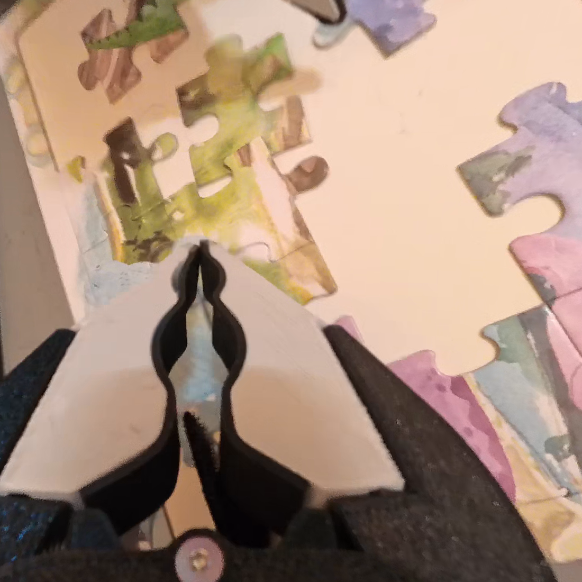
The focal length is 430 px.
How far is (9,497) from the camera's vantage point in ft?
0.183

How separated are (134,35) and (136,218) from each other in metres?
0.085

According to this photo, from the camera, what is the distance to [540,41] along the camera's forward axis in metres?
0.140

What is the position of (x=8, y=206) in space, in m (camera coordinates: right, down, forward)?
(-0.146, -0.044, 0.195)

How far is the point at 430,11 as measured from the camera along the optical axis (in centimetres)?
14.8

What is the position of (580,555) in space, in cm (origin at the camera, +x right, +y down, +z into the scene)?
(7.0, 6.7, 12.5)

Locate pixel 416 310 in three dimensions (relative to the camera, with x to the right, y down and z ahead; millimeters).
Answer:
(36, 6, 141)

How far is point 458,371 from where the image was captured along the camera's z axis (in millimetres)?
137

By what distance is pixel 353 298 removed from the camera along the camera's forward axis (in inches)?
5.74

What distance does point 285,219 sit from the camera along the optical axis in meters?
0.155

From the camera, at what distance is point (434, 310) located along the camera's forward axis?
0.140 metres

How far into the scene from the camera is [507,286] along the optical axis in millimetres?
136

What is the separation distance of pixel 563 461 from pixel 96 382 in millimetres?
120

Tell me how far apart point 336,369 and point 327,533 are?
3.3cm

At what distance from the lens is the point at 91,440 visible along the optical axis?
0.065 meters
